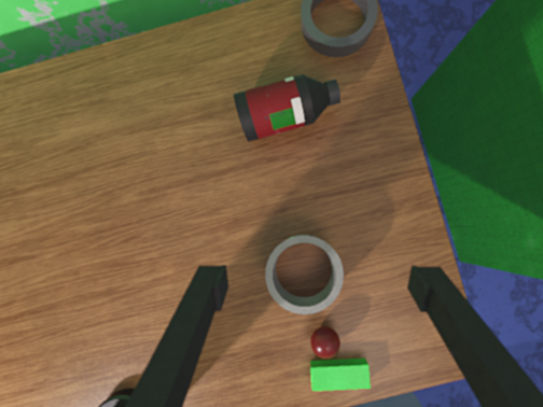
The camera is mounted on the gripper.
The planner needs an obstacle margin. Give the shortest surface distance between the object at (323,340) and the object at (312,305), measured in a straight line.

28 mm

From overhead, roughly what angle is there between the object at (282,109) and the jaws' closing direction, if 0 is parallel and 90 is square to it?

15 degrees

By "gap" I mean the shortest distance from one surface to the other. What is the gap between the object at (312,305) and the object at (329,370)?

75 mm

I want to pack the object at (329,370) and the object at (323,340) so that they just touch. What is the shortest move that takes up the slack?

12 mm

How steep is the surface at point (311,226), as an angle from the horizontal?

0 degrees

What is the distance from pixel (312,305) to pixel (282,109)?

237 mm

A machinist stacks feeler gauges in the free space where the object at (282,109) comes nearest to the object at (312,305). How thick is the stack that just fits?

134 mm

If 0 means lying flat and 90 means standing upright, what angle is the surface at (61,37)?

90 degrees

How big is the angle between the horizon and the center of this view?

83 degrees

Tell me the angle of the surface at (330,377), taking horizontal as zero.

0 degrees

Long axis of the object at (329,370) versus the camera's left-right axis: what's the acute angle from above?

4 degrees

